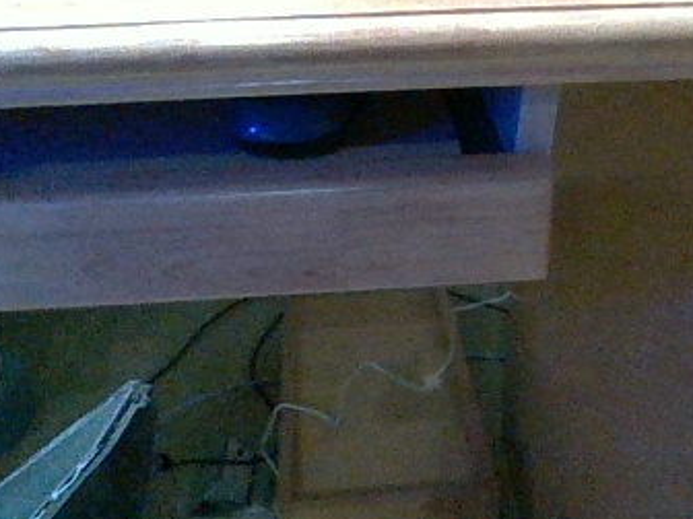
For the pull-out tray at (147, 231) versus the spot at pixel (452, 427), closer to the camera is the pull-out tray at (147, 231).
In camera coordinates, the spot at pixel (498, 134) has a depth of 31.3 centimeters.
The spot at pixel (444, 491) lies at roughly 94.4 centimeters from the camera.
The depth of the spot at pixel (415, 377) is 108.5 centimeters.
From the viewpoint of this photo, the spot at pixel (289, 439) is 101.7 centimeters away.
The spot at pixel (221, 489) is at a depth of 105.4 centimeters.
